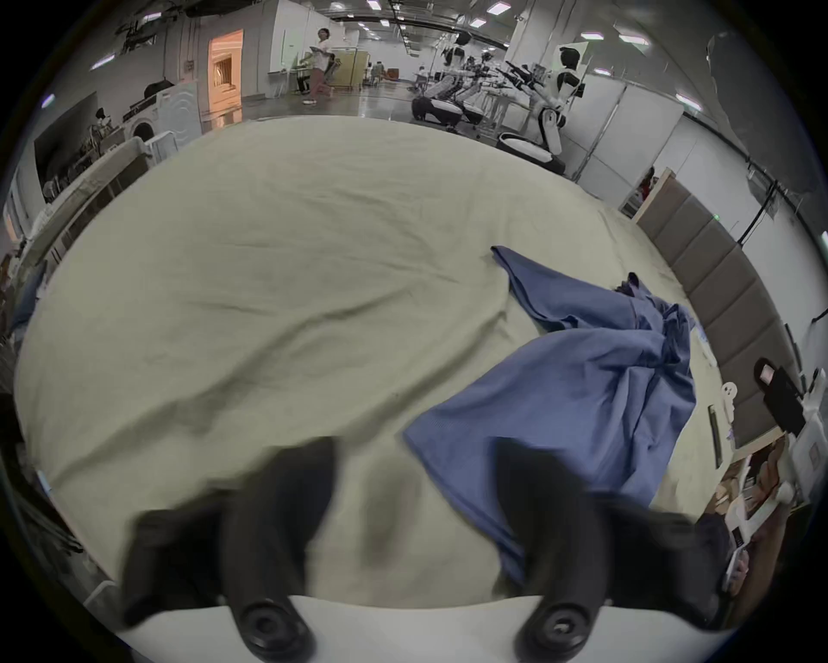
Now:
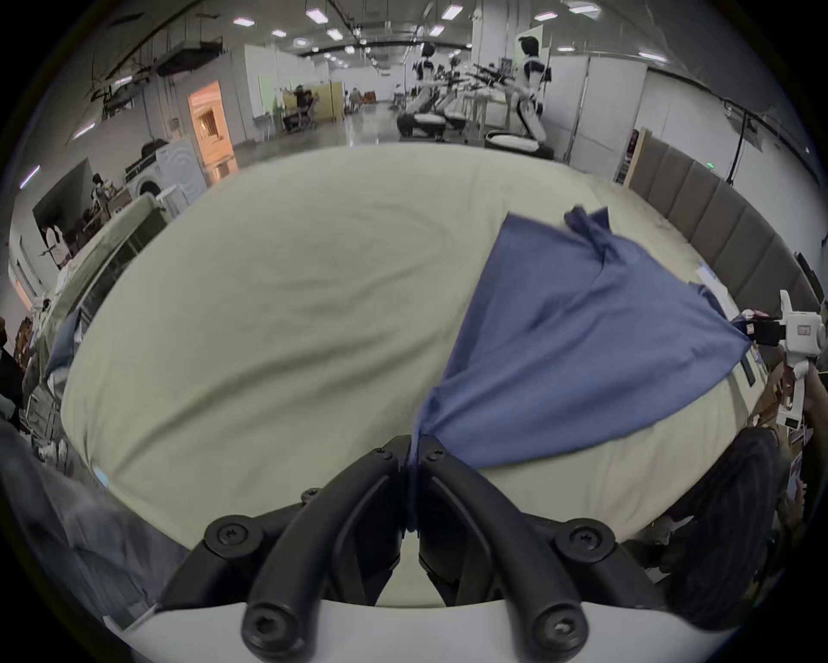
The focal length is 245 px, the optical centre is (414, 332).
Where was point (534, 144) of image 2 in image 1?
[548, 155]
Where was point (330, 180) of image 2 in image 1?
[308, 152]
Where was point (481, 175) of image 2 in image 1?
[489, 179]
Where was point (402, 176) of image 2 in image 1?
[394, 162]
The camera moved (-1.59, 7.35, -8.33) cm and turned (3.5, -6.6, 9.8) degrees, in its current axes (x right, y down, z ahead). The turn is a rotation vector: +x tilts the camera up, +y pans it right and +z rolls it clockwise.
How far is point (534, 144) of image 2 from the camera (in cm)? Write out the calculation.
Same point in image 1: (548, 155)
Lens distortion: too large to triangulate
Depth ~ 179.4 cm
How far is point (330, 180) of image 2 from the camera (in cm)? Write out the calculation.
Same point in image 1: (308, 152)
Lens distortion: too large to triangulate
Depth ~ 49.8 cm
